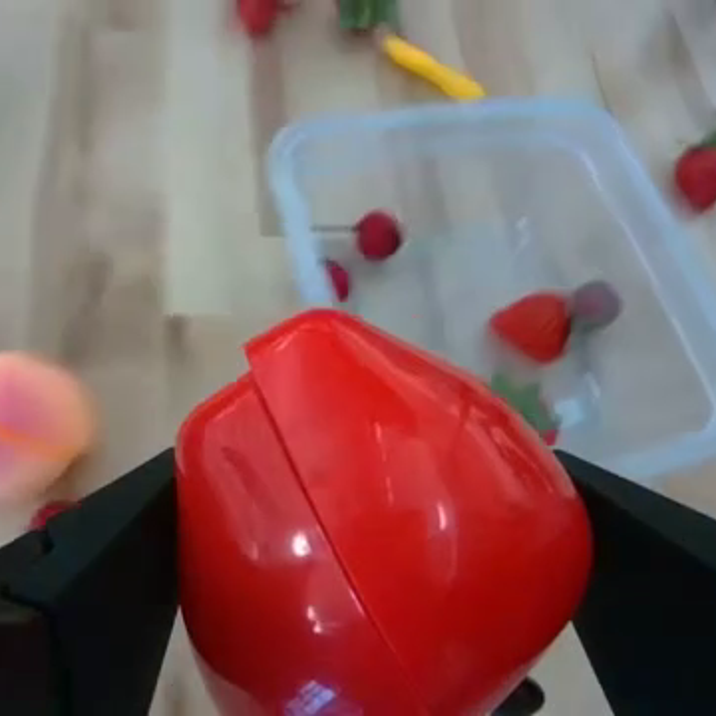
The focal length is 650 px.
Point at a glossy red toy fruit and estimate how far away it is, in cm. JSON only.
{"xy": [382, 520], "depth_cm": 7.8}
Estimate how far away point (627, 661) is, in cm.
8.0
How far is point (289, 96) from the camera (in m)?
0.351
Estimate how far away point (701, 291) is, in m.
0.265
